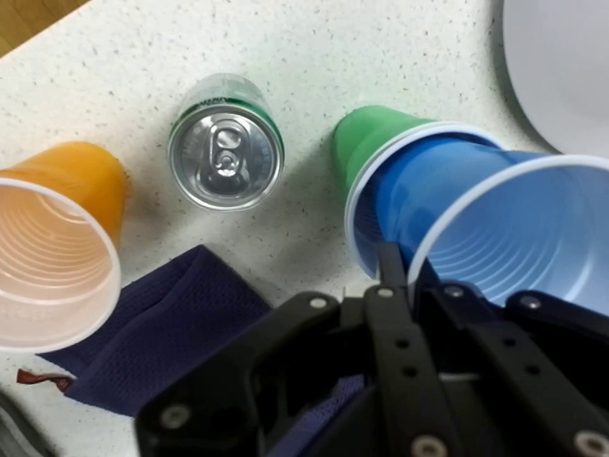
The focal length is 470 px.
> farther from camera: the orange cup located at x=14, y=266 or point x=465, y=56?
Point x=465, y=56 is further away.
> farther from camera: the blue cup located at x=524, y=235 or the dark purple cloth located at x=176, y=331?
The dark purple cloth is further away.
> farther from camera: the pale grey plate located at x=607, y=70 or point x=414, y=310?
The pale grey plate located at x=607, y=70 is further away.
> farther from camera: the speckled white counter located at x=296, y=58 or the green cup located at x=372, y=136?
The speckled white counter is further away.
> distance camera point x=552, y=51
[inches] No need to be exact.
Estimated at 13 in.
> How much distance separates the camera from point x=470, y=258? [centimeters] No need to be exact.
Close to 22 cm.
